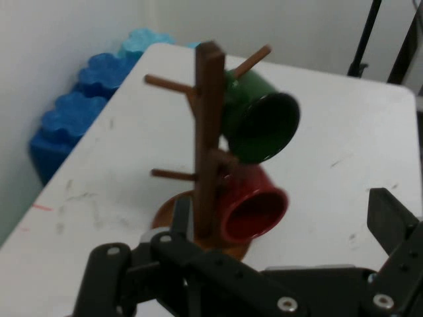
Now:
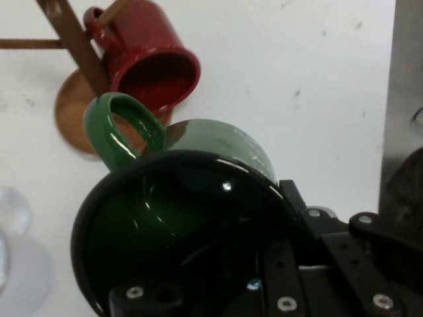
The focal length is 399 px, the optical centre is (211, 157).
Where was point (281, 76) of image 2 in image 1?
[338, 221]
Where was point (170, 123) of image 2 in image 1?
[247, 251]
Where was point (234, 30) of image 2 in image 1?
[296, 181]
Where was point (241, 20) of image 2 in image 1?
[300, 174]
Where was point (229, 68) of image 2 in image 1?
[294, 210]
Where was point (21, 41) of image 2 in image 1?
[172, 173]
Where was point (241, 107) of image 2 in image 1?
[308, 244]
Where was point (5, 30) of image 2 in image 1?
[104, 161]
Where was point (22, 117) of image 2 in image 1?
[116, 234]
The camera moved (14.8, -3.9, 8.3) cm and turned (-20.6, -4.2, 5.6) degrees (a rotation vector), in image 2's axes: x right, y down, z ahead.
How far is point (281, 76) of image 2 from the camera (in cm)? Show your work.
In image 1: (338, 221)
Lens distortion: small
Without the rotation = (338, 221) rotated by (20.6, 4.2, -5.6) degrees = (372, 61)
Disparity in x = 372 − 281 = 91 px
Pixels from centre = 372 − 211 = 161 px
Depth = (focal length × move right − pixels from centre × move ahead) ÷ disparity = (399 × 14.8 − 161 × 8.3) ÷ 91 = (5905.2 − 1336.3) ÷ 91 = 4568.9 ÷ 91 = 50.2 cm
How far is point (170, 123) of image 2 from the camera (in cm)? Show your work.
In image 1: (247, 251)
Lens distortion: small
Without the rotation = (247, 251) rotated by (20.6, 4.2, -5.6) degrees = (278, 101)
Disparity in x = 278 − 170 = 108 px
Pixels from centre = 278 − 211 = 67 px
Depth = (focal length × move right − pixels from centre × move ahead) ÷ disparity = (399 × 14.8 − 67 × 8.3) ÷ 108 = (5905.2 − 556.1) ÷ 108 = 5349.1 ÷ 108 = 49.5 cm
